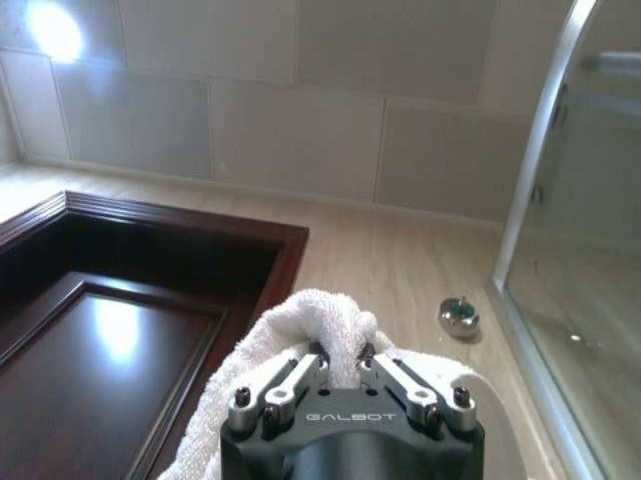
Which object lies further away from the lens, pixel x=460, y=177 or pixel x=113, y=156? Pixel x=113, y=156.
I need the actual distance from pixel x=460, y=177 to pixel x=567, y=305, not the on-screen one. 522mm.
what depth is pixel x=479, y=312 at 794mm.
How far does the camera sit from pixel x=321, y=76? 1060mm.
